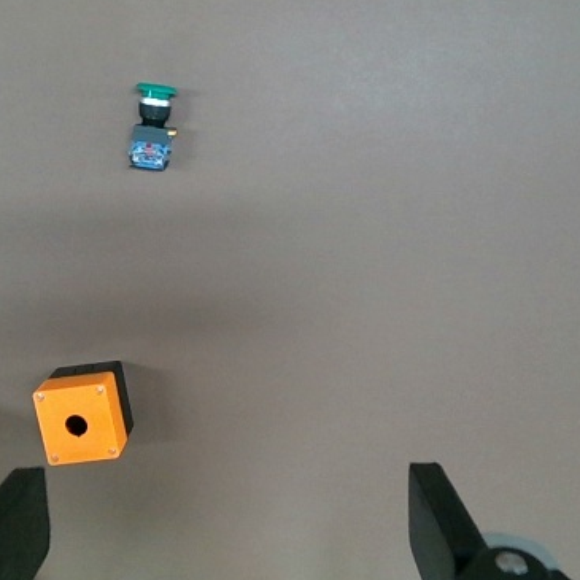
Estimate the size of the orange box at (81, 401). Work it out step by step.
Real span ≈ 9.6 cm
Edge pixels: (77, 365), (89, 460)
Span in the image = sqrt((89 - 77)^2 + (460 - 365)^2) = 96 px
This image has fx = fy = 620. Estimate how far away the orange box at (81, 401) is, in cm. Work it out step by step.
Depth = focal length * real span / span in the image = 620 * 9.6 / 96 = 62.0 cm
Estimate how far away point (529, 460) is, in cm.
66.1
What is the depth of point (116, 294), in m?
0.632
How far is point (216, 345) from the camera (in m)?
0.641
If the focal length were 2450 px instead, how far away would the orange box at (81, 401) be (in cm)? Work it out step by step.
Depth = focal length * real span / span in the image = 2450 * 9.6 / 96 = 245.0 cm
